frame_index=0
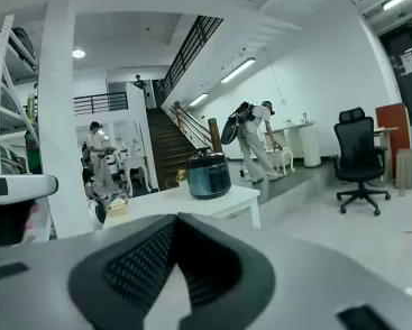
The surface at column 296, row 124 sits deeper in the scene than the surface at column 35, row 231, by 2.38 m.
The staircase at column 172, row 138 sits 4.89 m from the camera.
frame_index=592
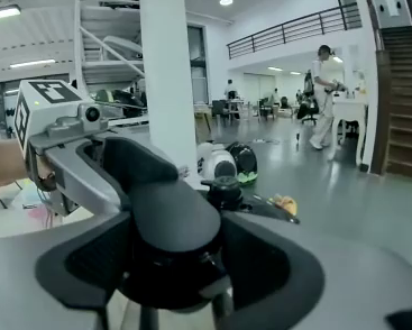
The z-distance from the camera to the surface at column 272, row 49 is 5.37 m.
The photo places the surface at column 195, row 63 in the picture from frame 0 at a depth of 3.50 m.
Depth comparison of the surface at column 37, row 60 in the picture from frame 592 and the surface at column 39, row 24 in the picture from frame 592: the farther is the surface at column 37, row 60 in the picture from frame 592.
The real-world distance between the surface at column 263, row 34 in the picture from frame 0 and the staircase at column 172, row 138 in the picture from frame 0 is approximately 3.57 m.
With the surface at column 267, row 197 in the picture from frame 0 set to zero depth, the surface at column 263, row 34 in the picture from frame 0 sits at 0.59 m.
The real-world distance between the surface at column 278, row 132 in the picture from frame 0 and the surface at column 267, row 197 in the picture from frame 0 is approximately 1.83 m.
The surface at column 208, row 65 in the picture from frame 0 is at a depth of 3.33 m.
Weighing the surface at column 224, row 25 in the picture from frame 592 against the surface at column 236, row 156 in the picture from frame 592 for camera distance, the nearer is the surface at column 236, row 156 in the picture from frame 592.
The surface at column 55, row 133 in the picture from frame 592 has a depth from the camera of 0.12 m.
